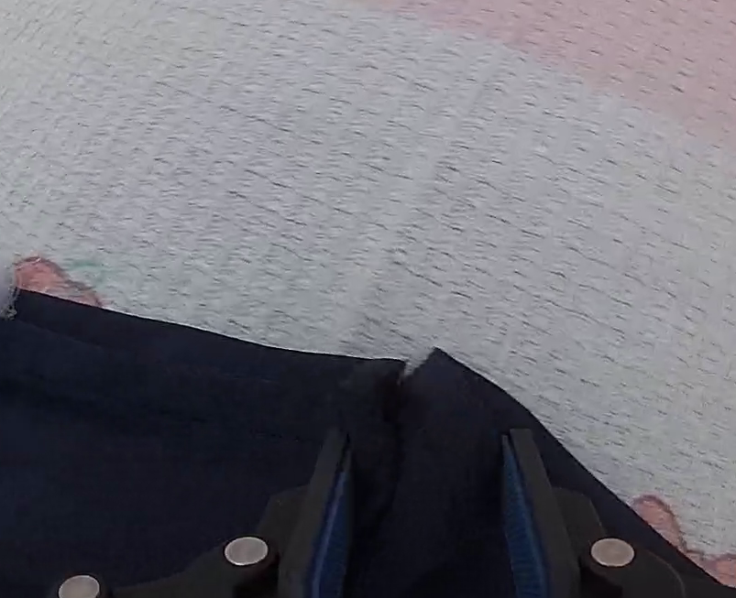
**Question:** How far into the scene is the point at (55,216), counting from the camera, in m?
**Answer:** That's 0.158 metres.

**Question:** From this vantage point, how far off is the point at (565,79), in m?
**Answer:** Approximately 0.160 metres.

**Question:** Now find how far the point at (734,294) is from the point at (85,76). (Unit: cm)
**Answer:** It's about 22.4 centimetres.

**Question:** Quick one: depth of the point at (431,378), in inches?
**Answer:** About 5.3 inches from the camera.

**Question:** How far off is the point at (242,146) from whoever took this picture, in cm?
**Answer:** Depth: 16.1 centimetres.

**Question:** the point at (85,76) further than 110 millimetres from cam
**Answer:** yep

